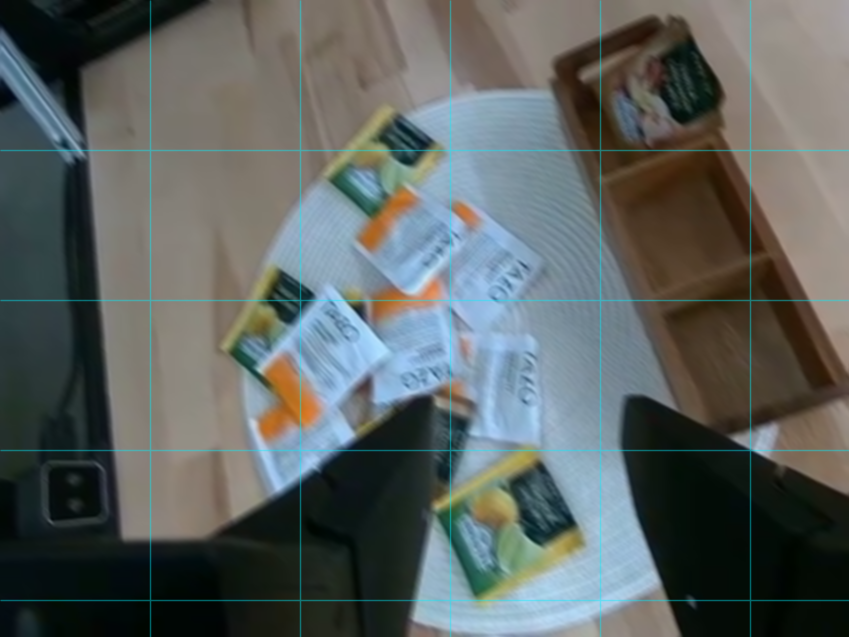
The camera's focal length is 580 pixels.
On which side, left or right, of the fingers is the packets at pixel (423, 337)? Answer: left
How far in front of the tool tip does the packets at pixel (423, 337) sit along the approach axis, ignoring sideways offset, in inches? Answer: 10.2 inches
